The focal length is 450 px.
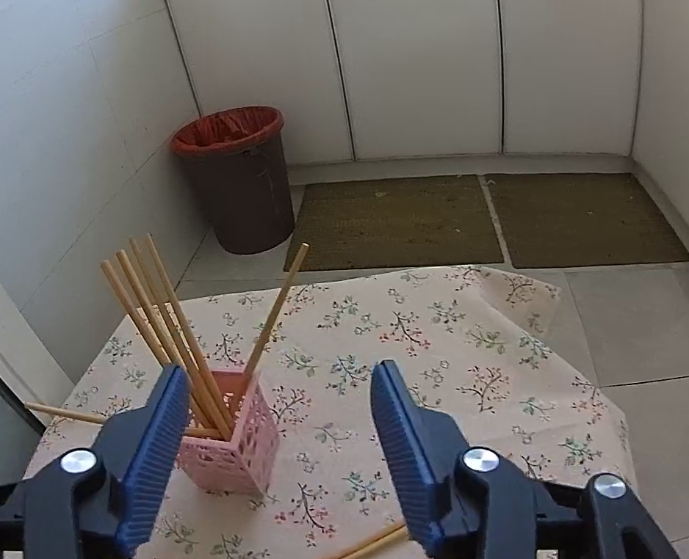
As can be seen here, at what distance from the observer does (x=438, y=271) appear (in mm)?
541

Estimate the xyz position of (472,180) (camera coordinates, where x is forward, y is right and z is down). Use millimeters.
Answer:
(1206, 361, -269)

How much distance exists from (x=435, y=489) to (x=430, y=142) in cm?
115.7

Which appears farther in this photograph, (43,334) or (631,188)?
(631,188)

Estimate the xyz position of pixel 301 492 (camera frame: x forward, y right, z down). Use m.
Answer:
(0.370, -0.033, 0.190)

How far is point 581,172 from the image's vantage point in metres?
1.164

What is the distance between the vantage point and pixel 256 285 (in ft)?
3.286

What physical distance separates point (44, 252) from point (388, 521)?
2.043ft

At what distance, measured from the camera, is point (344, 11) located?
92.3 cm

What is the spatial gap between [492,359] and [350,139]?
852mm

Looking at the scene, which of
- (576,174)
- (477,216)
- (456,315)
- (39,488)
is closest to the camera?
(39,488)

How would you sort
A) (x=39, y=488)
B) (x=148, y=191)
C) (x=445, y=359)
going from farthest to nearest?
(x=148, y=191) > (x=445, y=359) > (x=39, y=488)

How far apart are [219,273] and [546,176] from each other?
936 mm

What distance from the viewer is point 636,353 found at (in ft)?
2.355

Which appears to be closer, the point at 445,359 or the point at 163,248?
the point at 445,359

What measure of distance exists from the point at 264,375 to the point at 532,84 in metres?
0.970

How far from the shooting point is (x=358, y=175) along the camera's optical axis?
1.251m

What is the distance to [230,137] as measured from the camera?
1079 millimetres

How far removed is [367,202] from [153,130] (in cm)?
57.3

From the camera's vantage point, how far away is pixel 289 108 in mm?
1107

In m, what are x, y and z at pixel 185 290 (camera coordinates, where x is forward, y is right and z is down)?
(1.023, -0.373, 0.027)

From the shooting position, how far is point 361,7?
0.915m

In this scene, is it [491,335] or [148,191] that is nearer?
[491,335]
